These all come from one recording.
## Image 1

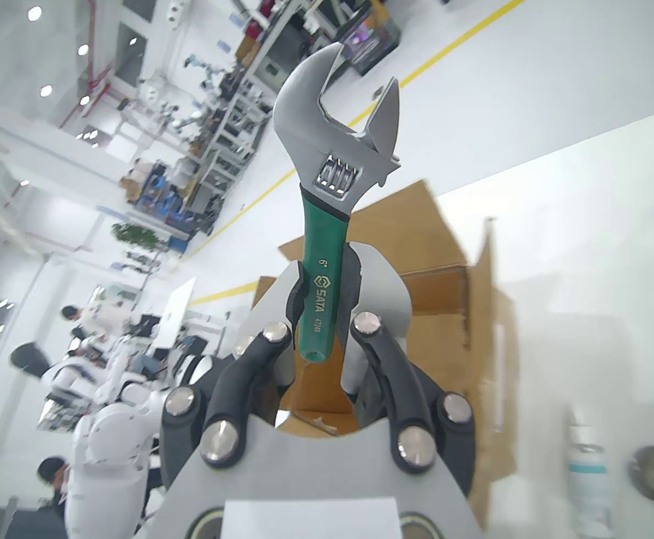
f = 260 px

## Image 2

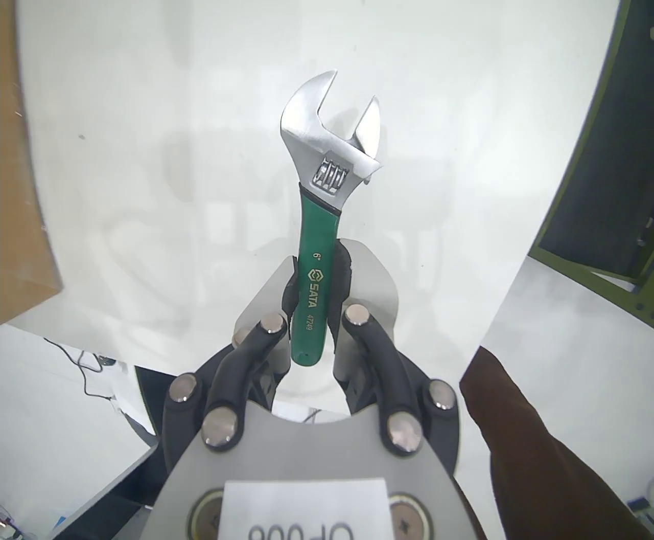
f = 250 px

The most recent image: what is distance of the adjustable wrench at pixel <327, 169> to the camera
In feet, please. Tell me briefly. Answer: About 0.3 feet.
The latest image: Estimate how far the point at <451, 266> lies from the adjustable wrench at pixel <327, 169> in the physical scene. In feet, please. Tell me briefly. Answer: 0.3 feet or so.
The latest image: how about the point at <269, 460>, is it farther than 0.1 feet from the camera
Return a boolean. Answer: True
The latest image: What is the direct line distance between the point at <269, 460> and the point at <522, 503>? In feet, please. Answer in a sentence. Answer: I'd say 1.8 feet.
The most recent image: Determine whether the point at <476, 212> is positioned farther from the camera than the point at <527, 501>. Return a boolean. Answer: False
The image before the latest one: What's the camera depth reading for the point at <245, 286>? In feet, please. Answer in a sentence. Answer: The camera is 9.6 feet from the point at <245, 286>.
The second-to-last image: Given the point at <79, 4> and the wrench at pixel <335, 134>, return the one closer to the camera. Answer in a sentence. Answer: The wrench at pixel <335, 134> is in front.
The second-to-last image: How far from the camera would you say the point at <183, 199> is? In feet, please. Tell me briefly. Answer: Approximately 16.9 feet.
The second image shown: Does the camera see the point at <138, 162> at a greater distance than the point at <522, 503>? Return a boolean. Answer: False
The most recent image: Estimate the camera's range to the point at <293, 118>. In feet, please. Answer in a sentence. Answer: That's 0.3 feet.
